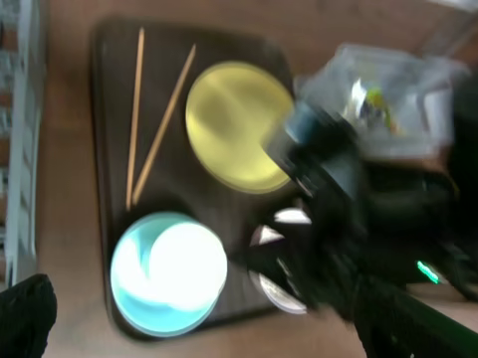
> If the image centre were the origin and the x-axis pointed left, would the light-blue bowl at [151, 316]'s x value be positive or negative?
Positive.
> If someone looks at a mirrored copy of this photo, which side, right or left, should they search for the light-blue bowl at [151, 316]?
Right.
